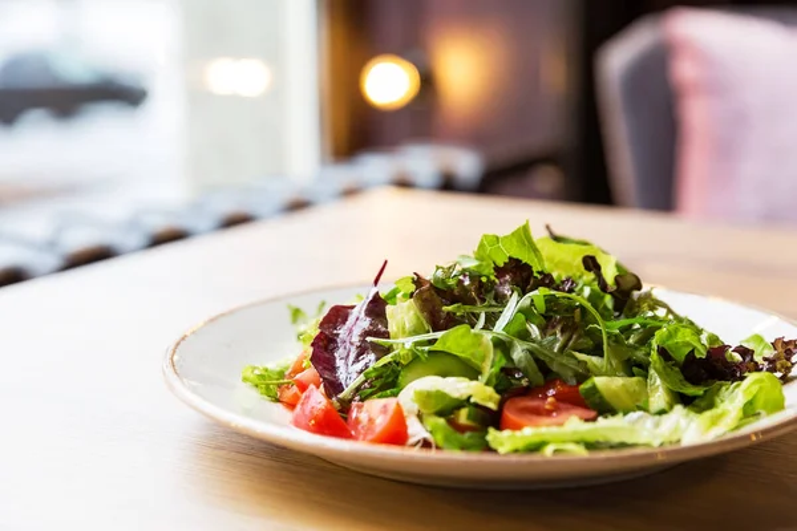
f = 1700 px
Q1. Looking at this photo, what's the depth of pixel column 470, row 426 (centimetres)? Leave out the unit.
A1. 69.5

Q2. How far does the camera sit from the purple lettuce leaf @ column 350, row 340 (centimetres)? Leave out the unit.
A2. 76.7

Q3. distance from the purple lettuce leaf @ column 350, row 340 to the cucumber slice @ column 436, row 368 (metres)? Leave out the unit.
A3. 0.057

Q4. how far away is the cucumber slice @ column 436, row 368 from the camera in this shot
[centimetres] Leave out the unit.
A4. 72.5

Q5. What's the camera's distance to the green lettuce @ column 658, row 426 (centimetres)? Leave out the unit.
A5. 68.8

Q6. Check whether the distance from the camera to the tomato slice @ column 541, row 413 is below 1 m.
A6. Yes.

